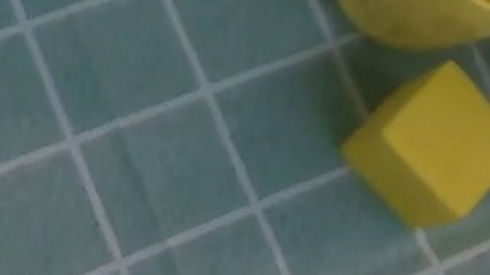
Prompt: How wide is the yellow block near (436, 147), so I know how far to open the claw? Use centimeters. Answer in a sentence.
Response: From the image, the width of the yellow block near (436, 147) is estimated at 4.6cm.

